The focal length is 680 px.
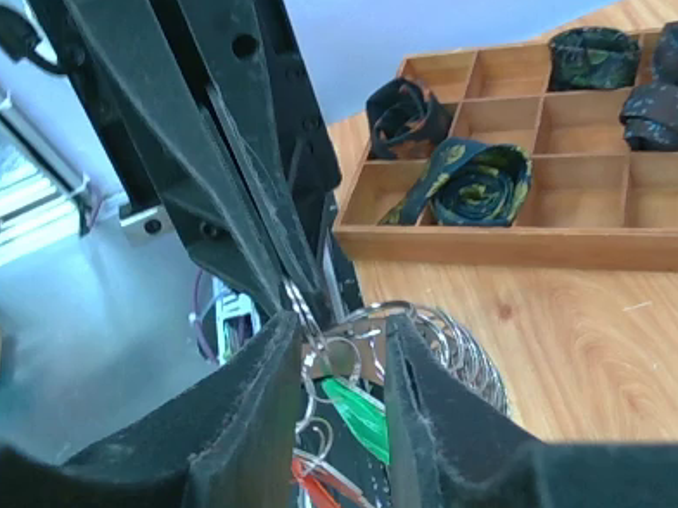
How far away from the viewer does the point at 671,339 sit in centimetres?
49.5

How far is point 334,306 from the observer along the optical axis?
17.7 cm

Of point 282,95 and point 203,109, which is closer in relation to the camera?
point 203,109

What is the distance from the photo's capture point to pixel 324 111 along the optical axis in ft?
2.861

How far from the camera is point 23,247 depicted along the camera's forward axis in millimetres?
898

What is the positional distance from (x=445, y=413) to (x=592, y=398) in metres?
0.445

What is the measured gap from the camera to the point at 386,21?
801 mm

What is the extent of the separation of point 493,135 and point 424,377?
61.0cm

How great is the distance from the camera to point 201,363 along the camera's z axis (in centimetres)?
65.5

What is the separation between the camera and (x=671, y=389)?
18.59 inches

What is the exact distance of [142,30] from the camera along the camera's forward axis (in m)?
0.184

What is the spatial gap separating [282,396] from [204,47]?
0.104 meters

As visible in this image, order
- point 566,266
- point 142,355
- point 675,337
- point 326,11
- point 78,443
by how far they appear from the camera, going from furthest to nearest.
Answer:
point 326,11, point 142,355, point 78,443, point 566,266, point 675,337

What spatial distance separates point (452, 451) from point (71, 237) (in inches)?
34.28

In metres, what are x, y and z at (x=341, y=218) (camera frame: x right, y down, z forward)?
(0.003, -0.034, 0.647)

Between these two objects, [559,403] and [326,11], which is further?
[326,11]

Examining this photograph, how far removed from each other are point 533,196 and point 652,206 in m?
0.103

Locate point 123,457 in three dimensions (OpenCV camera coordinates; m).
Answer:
(-0.023, 0.022, 0.073)

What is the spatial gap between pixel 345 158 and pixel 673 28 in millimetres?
359

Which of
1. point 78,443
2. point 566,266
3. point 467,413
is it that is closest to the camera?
point 467,413

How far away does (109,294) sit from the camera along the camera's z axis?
773 mm

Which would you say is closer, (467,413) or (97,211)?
(467,413)

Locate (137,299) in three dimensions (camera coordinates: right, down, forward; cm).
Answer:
(-22.0, 5.0, 74.9)
